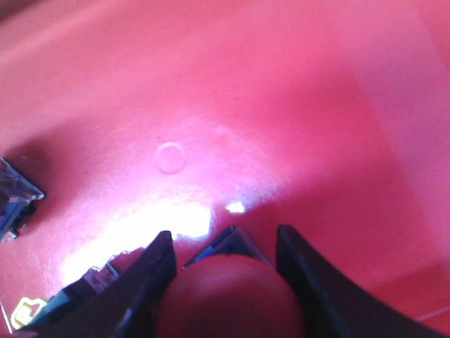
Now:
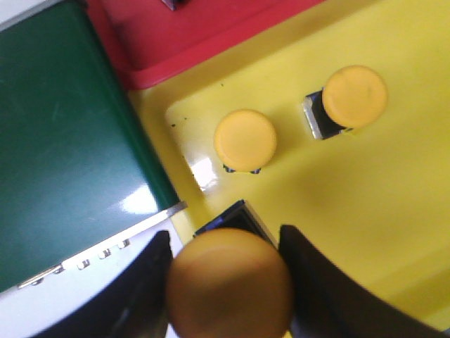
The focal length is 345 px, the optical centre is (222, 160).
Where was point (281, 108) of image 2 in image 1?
out of view
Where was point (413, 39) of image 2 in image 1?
out of view
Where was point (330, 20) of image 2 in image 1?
out of view
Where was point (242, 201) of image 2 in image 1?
moved
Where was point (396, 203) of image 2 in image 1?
out of view
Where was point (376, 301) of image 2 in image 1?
on the gripper
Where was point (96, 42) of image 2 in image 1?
out of view
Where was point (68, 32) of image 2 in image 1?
out of view
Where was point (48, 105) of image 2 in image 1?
out of view
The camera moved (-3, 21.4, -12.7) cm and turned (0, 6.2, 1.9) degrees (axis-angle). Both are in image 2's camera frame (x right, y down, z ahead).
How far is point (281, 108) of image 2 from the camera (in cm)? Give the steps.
Match in image 1: out of view, so can't triangulate
Estimated depth ≈ 27.9 cm
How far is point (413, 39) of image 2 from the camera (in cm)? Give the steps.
Match in image 1: out of view, so can't triangulate
Estimated depth ≈ 28.0 cm
